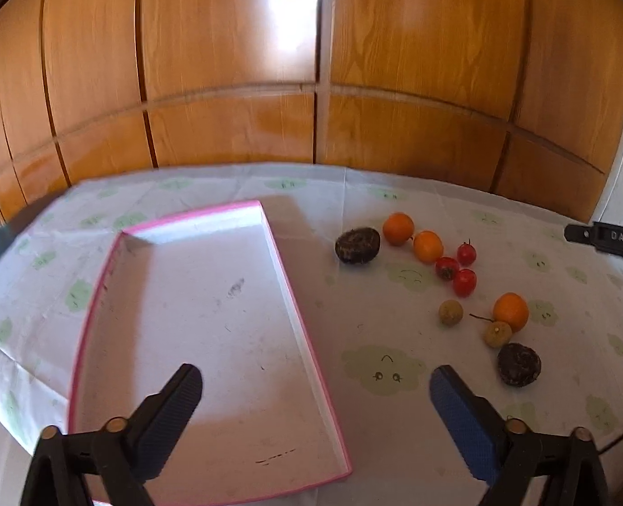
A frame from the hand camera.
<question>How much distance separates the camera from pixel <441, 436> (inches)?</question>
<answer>6.0 inches.</answer>
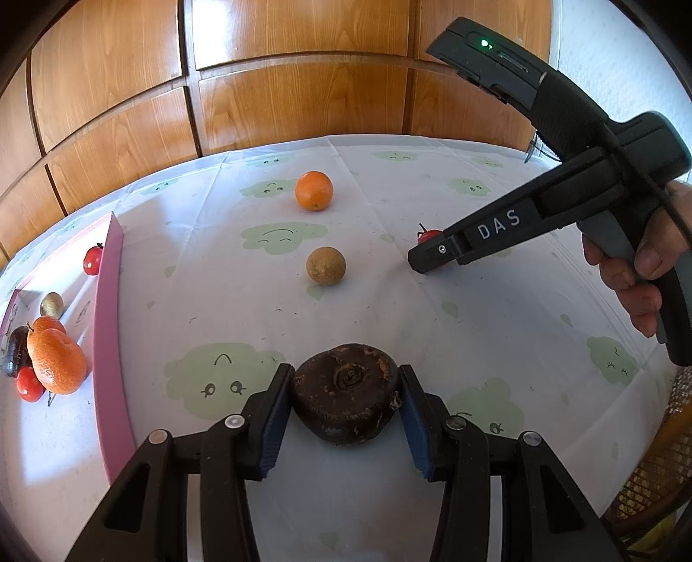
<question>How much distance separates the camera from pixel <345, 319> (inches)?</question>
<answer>5.9 inches.</answer>
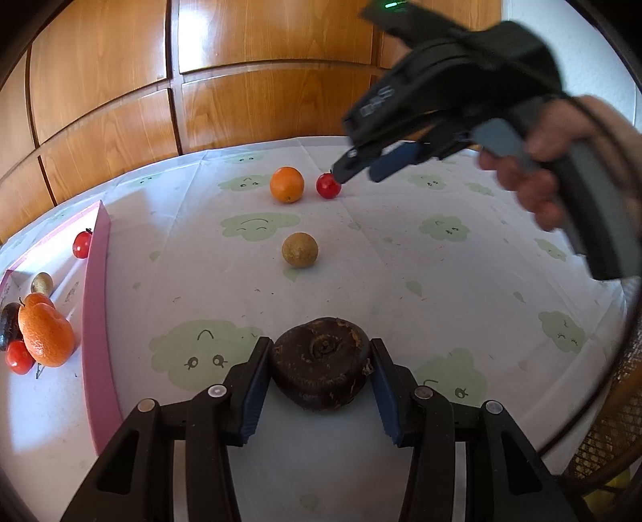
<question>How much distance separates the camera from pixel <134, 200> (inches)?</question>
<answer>9.7 inches.</answer>
